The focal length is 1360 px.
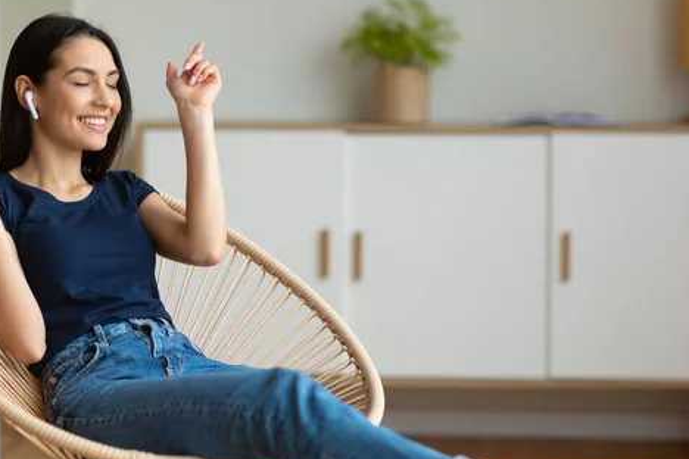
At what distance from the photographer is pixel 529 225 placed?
12.0 ft

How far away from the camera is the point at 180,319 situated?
392 centimetres

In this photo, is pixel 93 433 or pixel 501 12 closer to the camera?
pixel 93 433

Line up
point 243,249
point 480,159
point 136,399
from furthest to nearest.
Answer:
point 480,159 → point 243,249 → point 136,399

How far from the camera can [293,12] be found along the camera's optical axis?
4.02 m

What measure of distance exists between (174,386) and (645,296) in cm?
204

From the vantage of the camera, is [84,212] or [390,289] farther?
[390,289]

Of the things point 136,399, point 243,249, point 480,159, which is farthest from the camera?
point 480,159

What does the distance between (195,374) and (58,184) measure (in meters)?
0.44

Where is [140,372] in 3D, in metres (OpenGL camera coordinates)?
(-0.30, -0.21, -2.04)

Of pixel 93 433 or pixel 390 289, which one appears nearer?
pixel 93 433

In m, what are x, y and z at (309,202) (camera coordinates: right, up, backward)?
(-0.09, 0.07, -3.66)

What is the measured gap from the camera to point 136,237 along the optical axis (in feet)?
7.28

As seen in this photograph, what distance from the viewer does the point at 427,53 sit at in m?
3.83

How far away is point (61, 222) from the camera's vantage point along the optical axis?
83.6 inches

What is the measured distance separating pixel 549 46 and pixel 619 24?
21cm

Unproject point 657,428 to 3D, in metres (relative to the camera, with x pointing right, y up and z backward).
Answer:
(0.92, -0.59, -4.02)

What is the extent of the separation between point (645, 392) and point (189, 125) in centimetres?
224

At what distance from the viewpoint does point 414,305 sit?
368 cm

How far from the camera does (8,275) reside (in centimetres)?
197

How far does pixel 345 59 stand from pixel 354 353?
1923 millimetres

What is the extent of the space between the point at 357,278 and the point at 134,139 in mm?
842

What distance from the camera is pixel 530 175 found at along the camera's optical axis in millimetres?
3634
